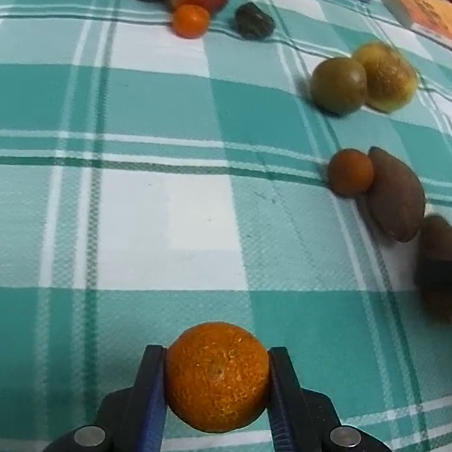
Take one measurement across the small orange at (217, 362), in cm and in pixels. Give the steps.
Actual size ≈ 3.1 cm
Edge pixels: (217, 322), (217, 432)
Apparent size = 432 - 322 = 110 px
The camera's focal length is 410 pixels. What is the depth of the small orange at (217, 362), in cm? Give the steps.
Depth = focal length * actual size / apparent size = 410 * 3.1 / 110 = 11.6 cm
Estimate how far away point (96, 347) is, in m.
0.17
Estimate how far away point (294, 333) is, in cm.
20.4
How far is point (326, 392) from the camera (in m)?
0.19
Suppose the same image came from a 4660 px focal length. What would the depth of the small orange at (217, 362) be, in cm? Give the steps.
Depth = focal length * actual size / apparent size = 4660 * 3.1 / 110 = 131.3 cm
